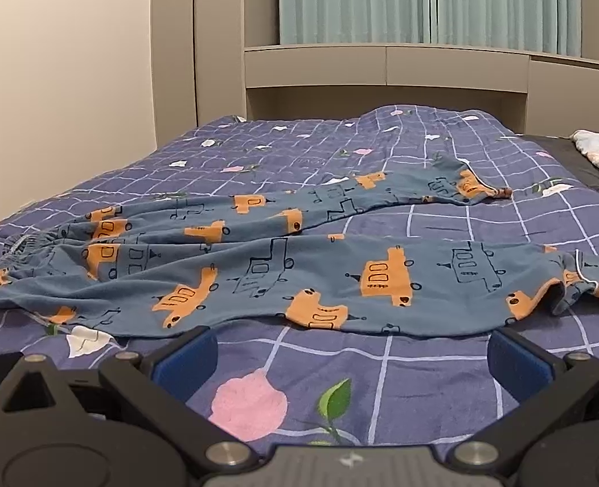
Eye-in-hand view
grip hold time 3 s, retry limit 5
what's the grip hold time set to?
3 s
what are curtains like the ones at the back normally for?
They cover a window to block light and give privacy.
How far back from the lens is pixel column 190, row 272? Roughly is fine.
40 centimeters
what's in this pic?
A gripper's view of blue kids' style pants with orange vehicle prints laid out on a bed with a purple-blue floral grid cover.
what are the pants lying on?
They're lying on the bedcover.
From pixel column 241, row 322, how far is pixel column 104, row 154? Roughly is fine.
181 centimeters
